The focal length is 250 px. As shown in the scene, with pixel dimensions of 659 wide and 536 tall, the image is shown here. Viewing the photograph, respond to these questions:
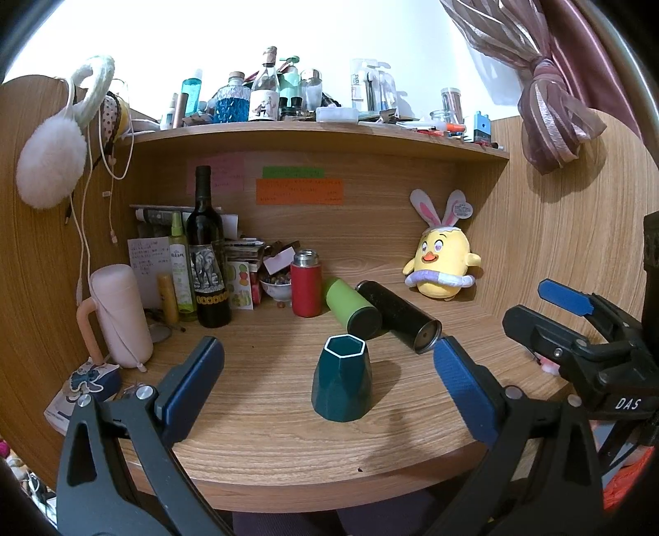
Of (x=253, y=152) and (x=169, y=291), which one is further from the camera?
(x=253, y=152)

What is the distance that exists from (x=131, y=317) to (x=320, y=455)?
0.310 m

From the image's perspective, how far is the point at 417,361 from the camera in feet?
1.204

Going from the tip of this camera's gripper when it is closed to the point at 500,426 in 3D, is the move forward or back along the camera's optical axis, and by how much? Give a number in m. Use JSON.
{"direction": "back", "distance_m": 0.077}

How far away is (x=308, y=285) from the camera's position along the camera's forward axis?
1.582 ft

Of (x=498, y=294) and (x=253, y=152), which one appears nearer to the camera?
(x=498, y=294)

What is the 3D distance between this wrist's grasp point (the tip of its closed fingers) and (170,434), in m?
0.093

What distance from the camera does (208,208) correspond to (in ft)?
1.306

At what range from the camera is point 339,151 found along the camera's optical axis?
1.799ft

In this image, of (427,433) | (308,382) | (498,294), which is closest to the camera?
(427,433)

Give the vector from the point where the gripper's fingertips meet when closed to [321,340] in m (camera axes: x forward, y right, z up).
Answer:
(0.298, -0.015, -0.092)

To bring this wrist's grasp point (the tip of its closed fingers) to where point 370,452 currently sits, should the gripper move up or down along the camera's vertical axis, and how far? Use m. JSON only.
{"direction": "down", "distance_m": 0.160}

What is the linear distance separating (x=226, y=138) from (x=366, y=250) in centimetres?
43.2

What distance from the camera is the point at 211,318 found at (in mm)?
432

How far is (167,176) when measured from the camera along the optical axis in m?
0.503

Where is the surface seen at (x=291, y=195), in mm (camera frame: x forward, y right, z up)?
(580, -91, 171)

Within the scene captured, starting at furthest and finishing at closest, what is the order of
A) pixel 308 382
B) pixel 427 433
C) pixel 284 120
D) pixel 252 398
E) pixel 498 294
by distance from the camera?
pixel 498 294
pixel 284 120
pixel 308 382
pixel 252 398
pixel 427 433

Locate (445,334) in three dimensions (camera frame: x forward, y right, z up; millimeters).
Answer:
(439, 223, -129)

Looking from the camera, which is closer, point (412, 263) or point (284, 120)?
point (284, 120)

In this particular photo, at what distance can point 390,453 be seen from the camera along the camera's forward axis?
8.21 inches

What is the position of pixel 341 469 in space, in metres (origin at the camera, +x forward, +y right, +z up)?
(0.191, 0.012, -0.200)

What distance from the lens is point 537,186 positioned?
345mm

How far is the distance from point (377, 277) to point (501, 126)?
510 millimetres

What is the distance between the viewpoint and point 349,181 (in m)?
0.592

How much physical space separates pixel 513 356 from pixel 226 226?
1.951ft

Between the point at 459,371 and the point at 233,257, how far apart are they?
0.473 meters

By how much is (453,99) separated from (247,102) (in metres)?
0.505
